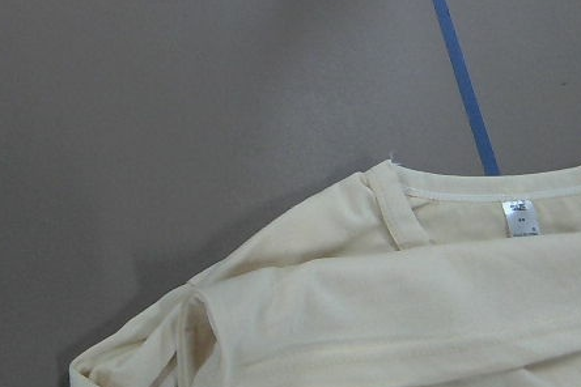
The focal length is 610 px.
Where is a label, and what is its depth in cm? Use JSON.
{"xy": [521, 213], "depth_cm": 34.8}
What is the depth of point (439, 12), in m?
0.407
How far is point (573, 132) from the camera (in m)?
0.383
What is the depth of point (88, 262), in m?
0.293
